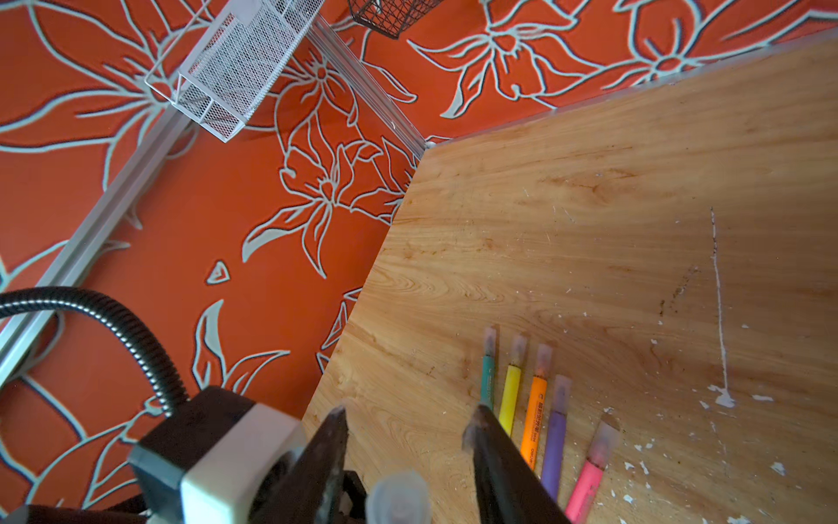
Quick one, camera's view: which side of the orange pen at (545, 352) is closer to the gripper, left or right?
Left.
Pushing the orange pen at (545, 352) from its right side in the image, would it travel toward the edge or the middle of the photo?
The middle.
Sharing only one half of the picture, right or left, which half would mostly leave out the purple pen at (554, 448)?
Left.
